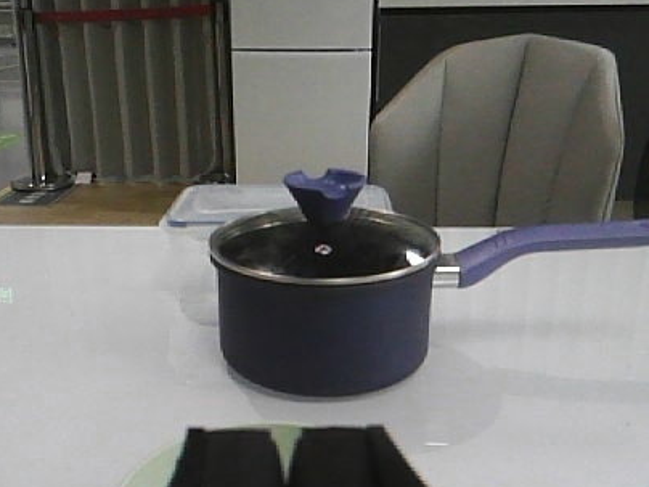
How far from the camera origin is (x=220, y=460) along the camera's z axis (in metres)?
0.107

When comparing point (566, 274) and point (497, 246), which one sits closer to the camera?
point (497, 246)

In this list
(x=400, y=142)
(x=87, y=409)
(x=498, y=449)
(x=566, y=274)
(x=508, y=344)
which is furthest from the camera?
(x=400, y=142)

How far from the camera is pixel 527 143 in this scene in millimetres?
1609

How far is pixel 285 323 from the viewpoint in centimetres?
53.6

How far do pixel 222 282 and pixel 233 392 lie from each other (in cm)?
8.0

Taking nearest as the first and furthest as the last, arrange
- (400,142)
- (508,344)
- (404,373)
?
1. (404,373)
2. (508,344)
3. (400,142)

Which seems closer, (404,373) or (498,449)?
(498,449)

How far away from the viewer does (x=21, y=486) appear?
1.486 feet

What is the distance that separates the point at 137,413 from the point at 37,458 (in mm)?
75

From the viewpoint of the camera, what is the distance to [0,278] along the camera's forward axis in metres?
0.770

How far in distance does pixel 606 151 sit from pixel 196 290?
969mm

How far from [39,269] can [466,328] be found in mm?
432

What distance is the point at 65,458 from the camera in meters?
0.479

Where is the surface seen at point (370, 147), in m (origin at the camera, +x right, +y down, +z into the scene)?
(0.093, -0.197, 1.639)

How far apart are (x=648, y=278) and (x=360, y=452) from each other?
74.7 centimetres

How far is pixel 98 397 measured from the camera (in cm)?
55.2

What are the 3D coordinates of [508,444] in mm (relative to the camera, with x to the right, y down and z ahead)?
(116, 127, 508)

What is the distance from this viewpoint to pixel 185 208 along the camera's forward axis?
0.756 meters

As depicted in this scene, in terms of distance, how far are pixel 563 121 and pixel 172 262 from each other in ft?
3.235

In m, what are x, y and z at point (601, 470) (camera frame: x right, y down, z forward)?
(0.165, 0.136, 0.485)

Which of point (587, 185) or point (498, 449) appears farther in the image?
point (587, 185)

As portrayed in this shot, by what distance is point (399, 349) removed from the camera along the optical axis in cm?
56.2
